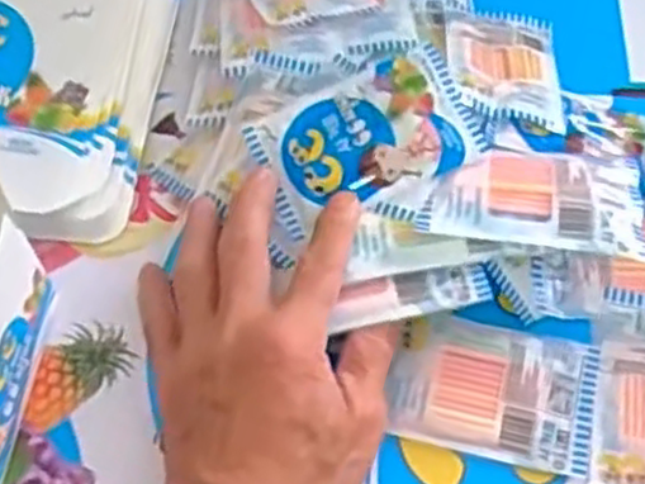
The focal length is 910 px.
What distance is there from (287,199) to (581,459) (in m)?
0.181

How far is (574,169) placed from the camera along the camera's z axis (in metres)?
0.430

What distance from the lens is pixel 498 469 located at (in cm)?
41.1

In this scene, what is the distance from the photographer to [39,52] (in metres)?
0.468

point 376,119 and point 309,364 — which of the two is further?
point 376,119

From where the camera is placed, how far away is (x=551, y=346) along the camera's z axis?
435mm

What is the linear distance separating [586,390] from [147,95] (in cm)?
27.1

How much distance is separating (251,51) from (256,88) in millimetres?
24

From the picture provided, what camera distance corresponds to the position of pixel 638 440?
415mm

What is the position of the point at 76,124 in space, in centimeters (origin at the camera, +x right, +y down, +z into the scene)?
(-12.1, -5.8, 45.6)

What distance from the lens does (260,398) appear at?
0.359 m

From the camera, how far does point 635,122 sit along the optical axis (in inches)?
19.62

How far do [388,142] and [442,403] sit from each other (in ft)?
0.409

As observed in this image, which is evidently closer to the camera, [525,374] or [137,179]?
[525,374]

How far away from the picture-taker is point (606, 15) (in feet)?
1.777

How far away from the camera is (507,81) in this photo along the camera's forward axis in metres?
0.474

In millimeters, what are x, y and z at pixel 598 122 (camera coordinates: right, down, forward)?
(148, -64, 486)

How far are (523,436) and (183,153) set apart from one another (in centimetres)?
22.6

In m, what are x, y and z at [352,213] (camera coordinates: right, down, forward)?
(0.014, -0.013, 0.421)

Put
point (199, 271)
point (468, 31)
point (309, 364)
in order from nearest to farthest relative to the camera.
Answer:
point (309, 364)
point (199, 271)
point (468, 31)

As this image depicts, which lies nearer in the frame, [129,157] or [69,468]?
[69,468]

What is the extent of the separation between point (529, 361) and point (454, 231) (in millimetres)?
73

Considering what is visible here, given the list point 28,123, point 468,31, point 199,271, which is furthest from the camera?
point 468,31
